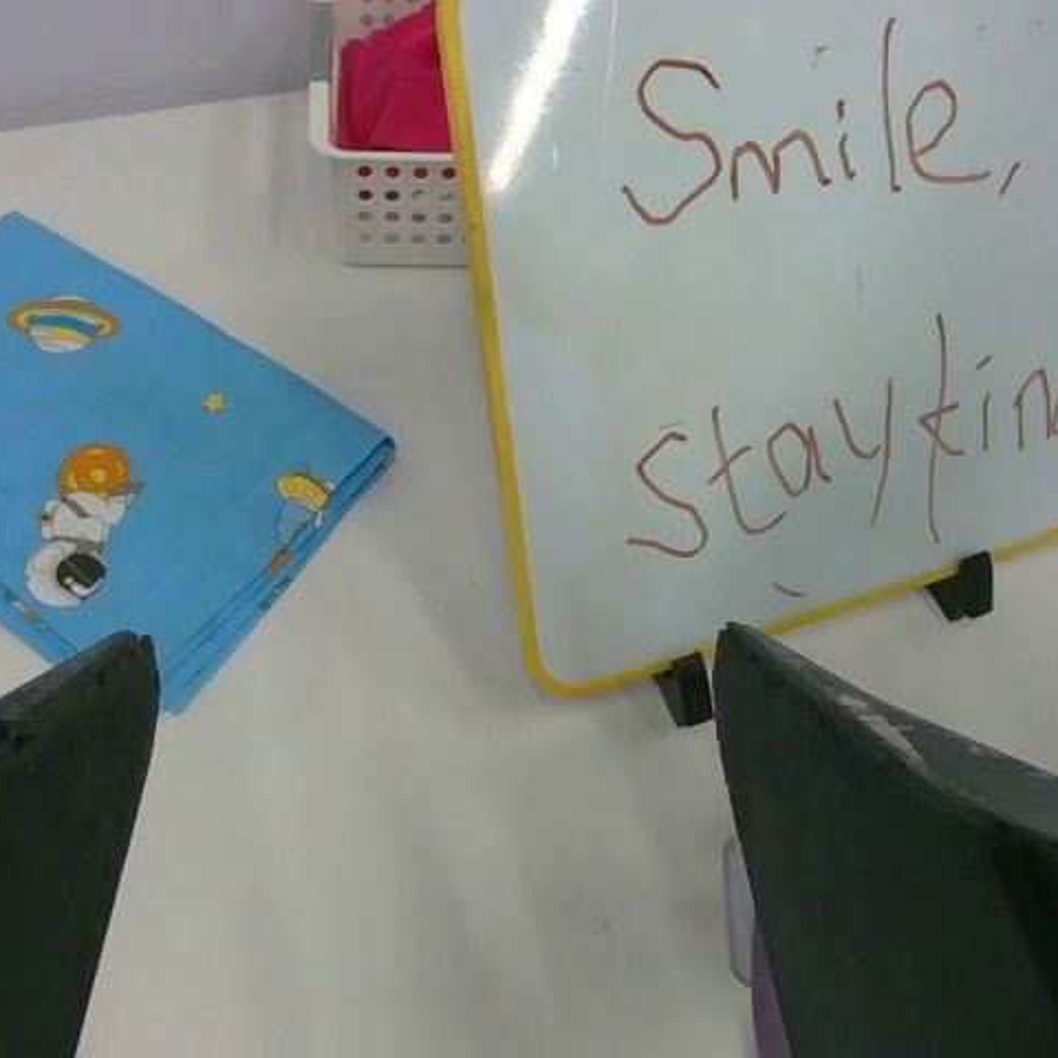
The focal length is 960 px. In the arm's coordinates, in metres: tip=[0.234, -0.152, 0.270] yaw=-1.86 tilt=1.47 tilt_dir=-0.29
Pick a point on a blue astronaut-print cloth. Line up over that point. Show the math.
Blue astronaut-print cloth: at (109, 468)
Spot straight below the gripper: (406, 951)
Offset right in the image ≈ -0.149 m
Offset up in the image ≈ 0.217 m
Image right, in the arm's axes = (cos(yaw), sin(yaw)) = (cos(-1.86), sin(-1.86)) = (-0.285, -0.958)
Image up, in the arm's axes = (-sin(yaw), cos(yaw)) = (0.958, -0.285)
Move = offset right × image right + offset up × image up = -0.149 × (-0.285, -0.958) + 0.217 × (0.958, -0.285) = (0.250, 0.081) m
Target = tip + move = (0.234, -0.152) + (0.250, 0.081) = (0.484, -0.071) m
Length of the move = √(0.250² + 0.081²) = 0.263 m
Lined up before the move (within 0.02 m)? 0.263 ≥ 0.02, so no
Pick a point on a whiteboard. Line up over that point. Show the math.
Whiteboard: at (847, 214)
Spot straight below the gripper: (406, 951)
Offset right in the image ≈ 0.160 m
Offset up in the image ≈ 0.228 m
Image right, in the arm's axes = (cos(yaw), sin(yaw)) = (cos(-1.86), sin(-1.86)) = (-0.285, -0.958)
Image up, in the arm's axes = (-sin(yaw), cos(yaw)) = (0.958, -0.285)
Move = offset right × image right + offset up × image up = 0.160 × (-0.285, -0.958) + 0.228 × (0.958, -0.285) = (0.173, -0.218) m
Target = tip + move = (0.234, -0.152) + (0.173, -0.218) = (0.407, -0.370) m
Length of the move = √(0.173² + (-0.218)²) = 0.278 m
Lined up before the move (within 0.02 m)? 0.278 ≥ 0.02, so no
